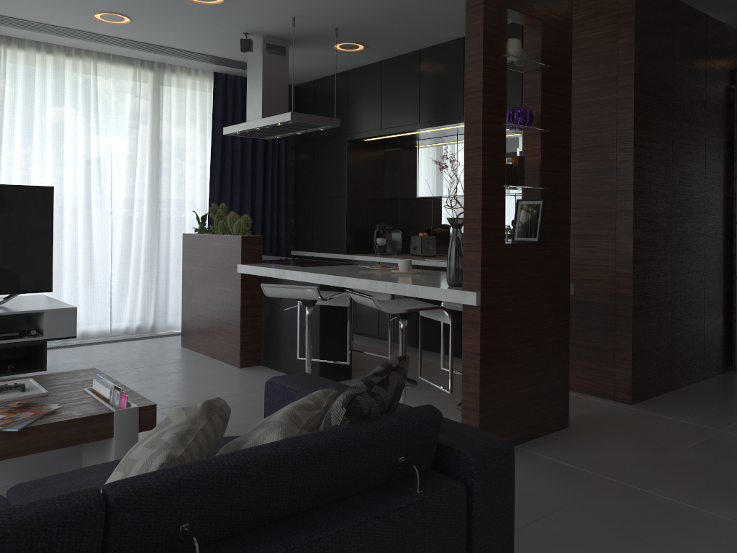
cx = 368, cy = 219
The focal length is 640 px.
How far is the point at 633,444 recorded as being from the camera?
311 cm

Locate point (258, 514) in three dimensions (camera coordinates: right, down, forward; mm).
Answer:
(-223, 598, 1290)

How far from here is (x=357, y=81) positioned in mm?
6052

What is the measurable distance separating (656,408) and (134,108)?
4.87 meters

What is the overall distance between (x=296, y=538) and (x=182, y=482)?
270 mm

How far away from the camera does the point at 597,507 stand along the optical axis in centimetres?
241

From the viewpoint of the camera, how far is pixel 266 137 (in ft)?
18.1

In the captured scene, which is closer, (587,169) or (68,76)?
(587,169)

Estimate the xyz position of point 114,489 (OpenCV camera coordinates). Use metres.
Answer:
(-0.44, 0.47, 1.10)

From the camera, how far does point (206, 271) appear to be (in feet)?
16.6

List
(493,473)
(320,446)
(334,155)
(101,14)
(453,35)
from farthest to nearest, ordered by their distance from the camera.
(334,155)
(453,35)
(101,14)
(493,473)
(320,446)

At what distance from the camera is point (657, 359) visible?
157 inches

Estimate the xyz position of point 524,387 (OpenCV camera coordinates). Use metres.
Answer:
(0.76, 0.82, 3.11)

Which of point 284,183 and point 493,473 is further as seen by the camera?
point 284,183

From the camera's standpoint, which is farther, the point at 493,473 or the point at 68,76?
the point at 68,76

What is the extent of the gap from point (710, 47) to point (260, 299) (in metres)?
3.69

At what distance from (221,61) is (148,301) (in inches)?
91.9

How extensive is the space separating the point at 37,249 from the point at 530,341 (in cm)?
317

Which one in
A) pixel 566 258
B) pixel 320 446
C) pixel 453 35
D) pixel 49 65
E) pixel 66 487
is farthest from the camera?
pixel 49 65

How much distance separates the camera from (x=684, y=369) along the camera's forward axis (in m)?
4.24

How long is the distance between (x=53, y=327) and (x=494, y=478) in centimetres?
335

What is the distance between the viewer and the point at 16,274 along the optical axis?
4087 mm

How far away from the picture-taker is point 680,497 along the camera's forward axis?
2.51 meters
